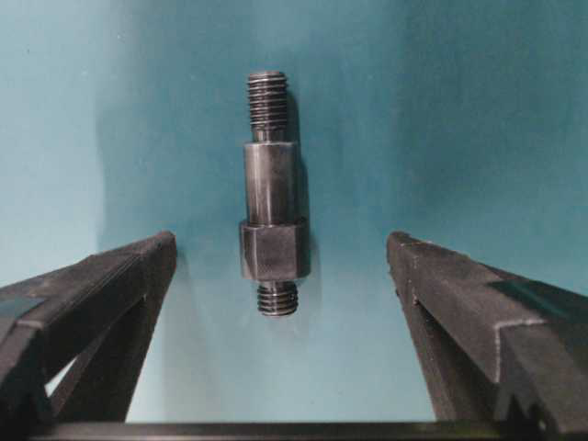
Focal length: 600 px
[INFO] the surface at (x=130, y=205) z-depth: 17 centimeters
[INFO] depth of the shaft at (x=273, y=194): 16 centimeters
[INFO] distance between the surface at (x=526, y=160) and the shaft at (x=273, y=194): 8 centimeters
[INFO] estimated depth of the surface at (x=563, y=28): 16 centimeters
[INFO] the surface at (x=358, y=378) z distance from camera: 19 centimeters
